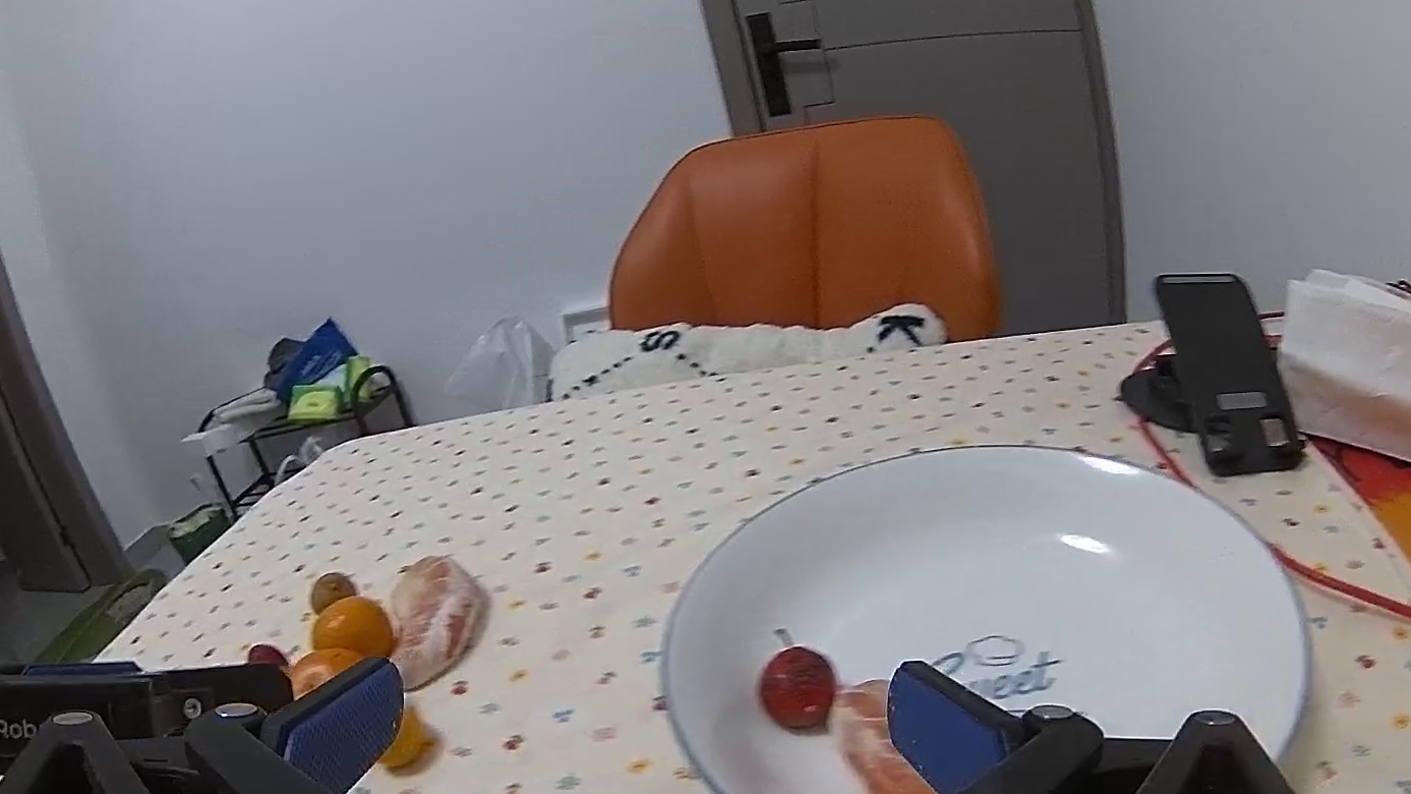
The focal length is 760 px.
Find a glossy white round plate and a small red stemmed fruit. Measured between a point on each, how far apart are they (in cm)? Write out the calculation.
Glossy white round plate: at (1078, 502), depth: about 26.0 cm
Small red stemmed fruit: at (798, 684), depth: about 22.4 cm
Gap across the image: about 13.3 cm
Depth gap = 26.0 - 22.4 = 3.6 cm
Straight-line distance = sqrt(gap across the image^2 + depth gap^2) = sqrt(13.3^2 + 3.6^2) = 13.8 cm
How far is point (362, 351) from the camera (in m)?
1.985
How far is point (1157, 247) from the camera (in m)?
1.279
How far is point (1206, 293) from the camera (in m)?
0.316
